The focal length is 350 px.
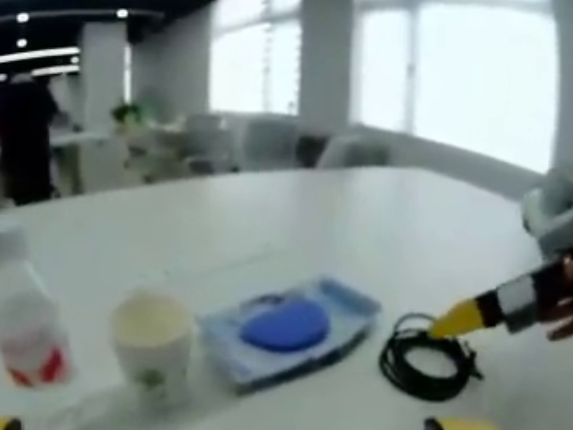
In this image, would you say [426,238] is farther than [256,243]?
Yes

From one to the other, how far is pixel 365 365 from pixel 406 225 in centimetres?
56.3

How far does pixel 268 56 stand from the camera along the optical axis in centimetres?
354.9

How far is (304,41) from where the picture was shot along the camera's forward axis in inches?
122.72

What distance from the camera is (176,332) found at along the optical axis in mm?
234

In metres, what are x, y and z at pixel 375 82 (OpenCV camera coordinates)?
(0.763, -1.106, 2.705)

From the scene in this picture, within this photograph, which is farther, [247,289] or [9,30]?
[9,30]

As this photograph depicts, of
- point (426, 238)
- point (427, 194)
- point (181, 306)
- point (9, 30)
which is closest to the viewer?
point (181, 306)

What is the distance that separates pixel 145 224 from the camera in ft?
2.172

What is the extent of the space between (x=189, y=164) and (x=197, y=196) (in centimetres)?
186.5

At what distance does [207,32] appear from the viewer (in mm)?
4281

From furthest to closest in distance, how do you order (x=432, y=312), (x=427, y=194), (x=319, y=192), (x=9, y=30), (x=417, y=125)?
1. (x=9, y=30)
2. (x=417, y=125)
3. (x=427, y=194)
4. (x=319, y=192)
5. (x=432, y=312)

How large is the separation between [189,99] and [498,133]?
412.6 cm

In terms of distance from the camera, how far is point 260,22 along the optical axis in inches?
139.57

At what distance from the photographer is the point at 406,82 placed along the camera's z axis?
2.495 m

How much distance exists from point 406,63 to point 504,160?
1.032 metres

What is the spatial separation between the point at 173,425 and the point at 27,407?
13.7 cm

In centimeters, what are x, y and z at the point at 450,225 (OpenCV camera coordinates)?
(46.0, 1.2, 89.9)

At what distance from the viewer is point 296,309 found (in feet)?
1.328

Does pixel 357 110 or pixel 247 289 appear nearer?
pixel 247 289

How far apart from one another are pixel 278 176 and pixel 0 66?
627.9cm

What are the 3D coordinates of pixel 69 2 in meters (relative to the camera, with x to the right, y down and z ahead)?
(-2.744, -3.180, 3.529)

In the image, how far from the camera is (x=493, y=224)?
3.328 ft
